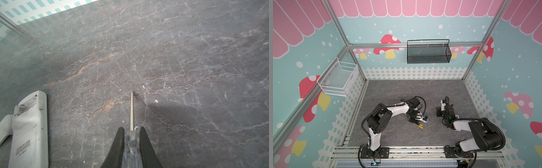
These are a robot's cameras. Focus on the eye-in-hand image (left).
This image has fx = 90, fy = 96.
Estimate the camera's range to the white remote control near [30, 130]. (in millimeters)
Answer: 159
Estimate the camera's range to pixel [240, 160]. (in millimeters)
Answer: 93
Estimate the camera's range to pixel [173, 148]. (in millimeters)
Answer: 111
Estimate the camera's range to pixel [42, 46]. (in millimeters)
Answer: 318
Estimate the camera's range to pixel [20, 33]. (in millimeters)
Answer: 433
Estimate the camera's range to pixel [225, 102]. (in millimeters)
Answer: 116
